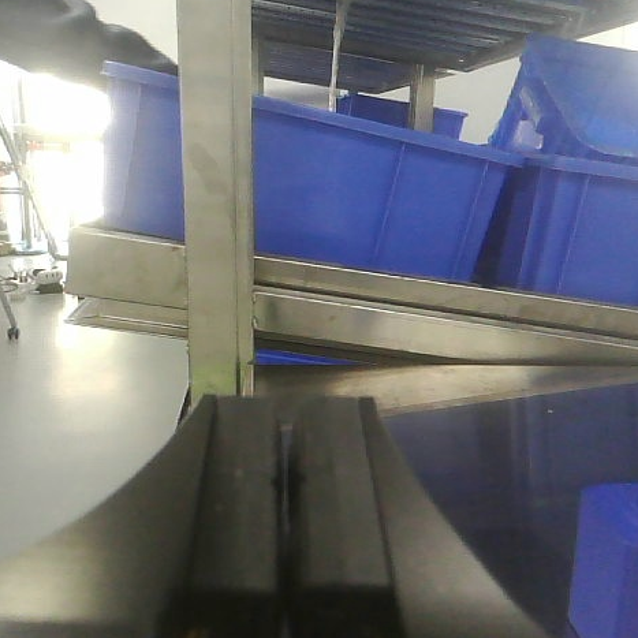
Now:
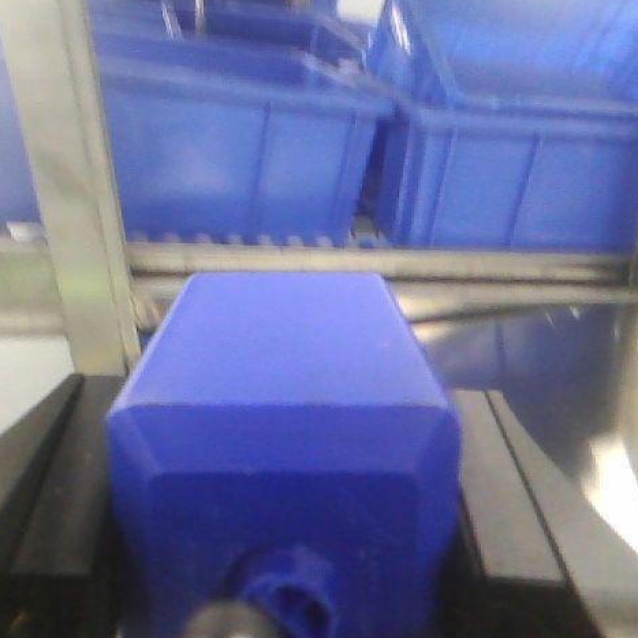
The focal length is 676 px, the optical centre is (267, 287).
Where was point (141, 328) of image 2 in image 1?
[258, 336]
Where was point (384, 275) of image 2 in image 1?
[506, 314]
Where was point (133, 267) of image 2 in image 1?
[256, 276]
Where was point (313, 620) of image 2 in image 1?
out of view
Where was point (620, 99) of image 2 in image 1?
out of view
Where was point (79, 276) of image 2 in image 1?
[211, 270]
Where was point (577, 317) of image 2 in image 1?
out of view
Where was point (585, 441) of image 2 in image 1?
out of view
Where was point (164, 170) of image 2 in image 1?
[295, 197]
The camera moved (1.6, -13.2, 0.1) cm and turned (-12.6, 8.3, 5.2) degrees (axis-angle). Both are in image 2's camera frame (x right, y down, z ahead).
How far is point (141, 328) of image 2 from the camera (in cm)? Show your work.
Match in image 1: (258, 336)
Lens distortion: small
With the camera's turn undone = (258, 336) rotated by (12.6, -8.3, -5.2) degrees = (156, 191)
Parallax in y = 191 - 328 = -137 px
Pixels from centre = 191 - 287 = -96 px
Depth = (focal length · move down - pixels from centre · move ahead) / parallax = (676 · (-13.2) - (-96) · 0.1) / (-137) = (-8923.2 - (-9.6)) / (-137) = -8913.6 / (-137) = 65.1 cm
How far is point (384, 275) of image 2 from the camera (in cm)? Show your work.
Match in image 1: (506, 314)
Lens distortion: small
With the camera's turn undone = (506, 314) rotated by (12.6, -8.3, -5.2) degrees = (398, 149)
Parallax in y = 149 - 275 = -126 px
Pixels from centre = 149 - 287 = -138 px
Depth = (focal length · move down - pixels from centre · move ahead) / parallax = (676 · (-13.2) - (-138) · 0.1) / (-126) = (-8923.2 - (-13.8)) / (-126) = -8909.4 / (-126) = 70.7 cm
